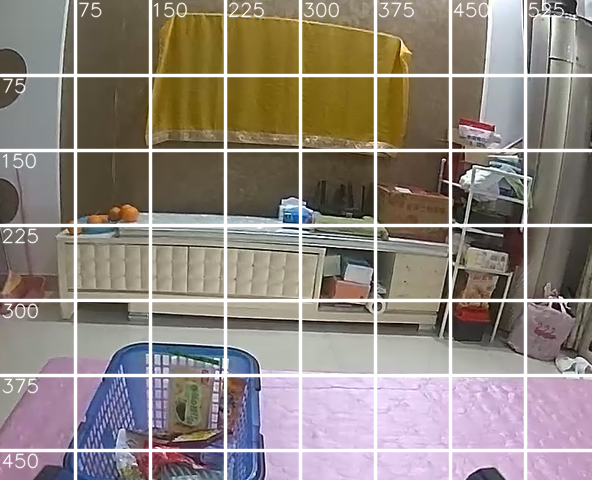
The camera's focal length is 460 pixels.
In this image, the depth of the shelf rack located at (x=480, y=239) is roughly 1.94 metres.
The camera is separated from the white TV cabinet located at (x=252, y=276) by 1.88 metres.
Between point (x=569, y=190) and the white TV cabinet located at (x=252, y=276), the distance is 1.57 metres.
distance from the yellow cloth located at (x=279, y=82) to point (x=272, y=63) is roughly 0.10 metres
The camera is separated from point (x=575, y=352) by 1.99 metres.
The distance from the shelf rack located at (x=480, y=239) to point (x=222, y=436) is 1.74 metres.
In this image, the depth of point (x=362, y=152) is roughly 2.13 metres.
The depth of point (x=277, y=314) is 1.93 metres.
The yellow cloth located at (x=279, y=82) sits 1.97 metres from the camera.
